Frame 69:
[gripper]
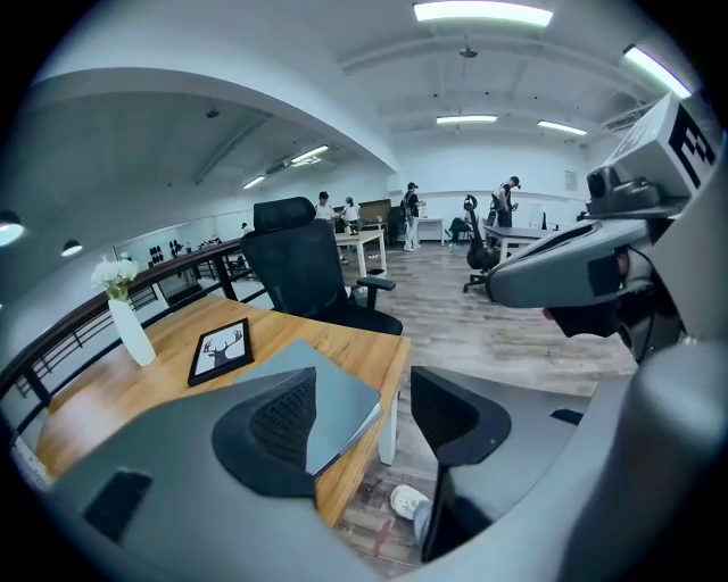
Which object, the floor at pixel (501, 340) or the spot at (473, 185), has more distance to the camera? The spot at (473, 185)
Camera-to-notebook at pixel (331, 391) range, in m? Approx. 0.2 metres
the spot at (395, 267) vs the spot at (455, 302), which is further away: The spot at (395, 267)
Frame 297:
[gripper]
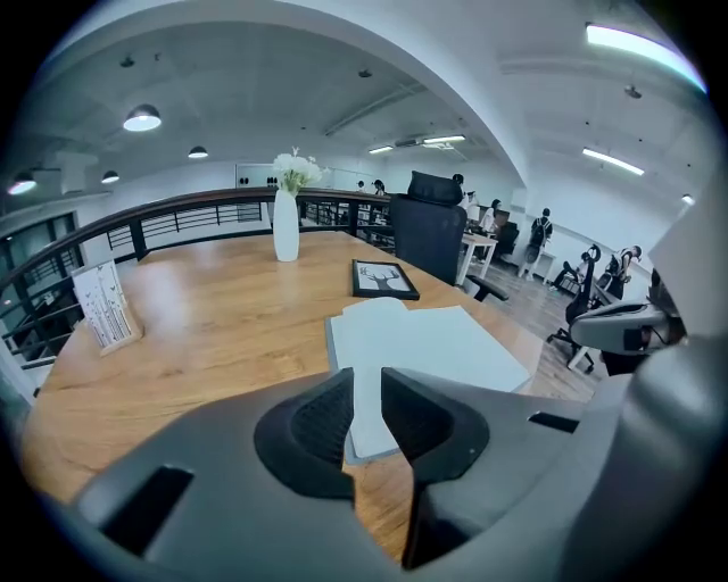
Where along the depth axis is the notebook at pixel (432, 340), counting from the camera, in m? Approx. 0.3 metres
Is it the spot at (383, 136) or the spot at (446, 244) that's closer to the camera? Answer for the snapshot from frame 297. The spot at (446, 244)
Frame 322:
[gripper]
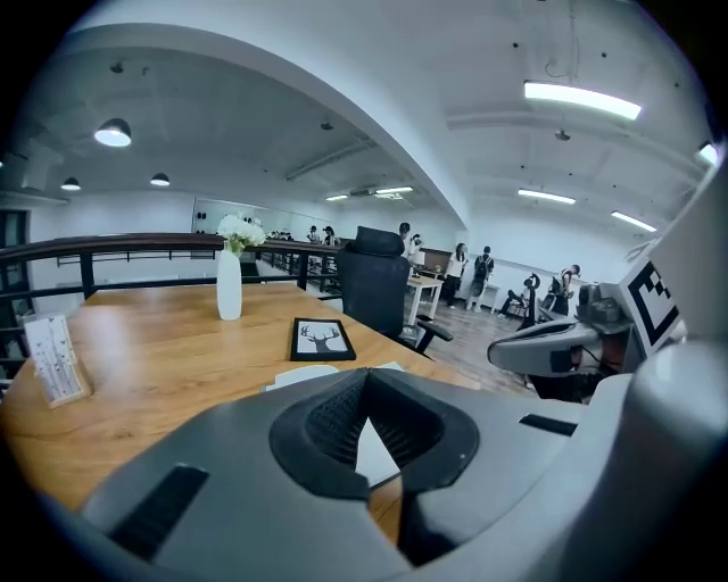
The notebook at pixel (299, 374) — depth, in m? Approx. 0.3 metres
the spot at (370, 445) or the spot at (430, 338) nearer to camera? The spot at (370, 445)
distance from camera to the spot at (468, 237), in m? Approx. 4.5 metres
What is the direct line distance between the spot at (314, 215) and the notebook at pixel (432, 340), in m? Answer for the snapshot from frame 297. Approx. 6.0 metres
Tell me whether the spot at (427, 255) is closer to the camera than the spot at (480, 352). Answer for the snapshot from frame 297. Nope
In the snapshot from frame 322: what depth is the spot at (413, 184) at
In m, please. Approx. 4.6 metres
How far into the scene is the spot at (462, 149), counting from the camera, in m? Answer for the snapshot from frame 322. Approx. 2.6 metres
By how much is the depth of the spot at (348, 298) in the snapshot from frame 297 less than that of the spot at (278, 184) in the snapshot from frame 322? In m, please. 4.8 metres
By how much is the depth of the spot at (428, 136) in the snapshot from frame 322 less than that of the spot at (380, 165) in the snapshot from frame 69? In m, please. 1.7 metres
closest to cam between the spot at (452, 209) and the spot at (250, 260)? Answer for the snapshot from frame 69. The spot at (250, 260)
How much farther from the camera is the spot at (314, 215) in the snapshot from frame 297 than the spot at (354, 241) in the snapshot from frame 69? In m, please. 3.4 metres
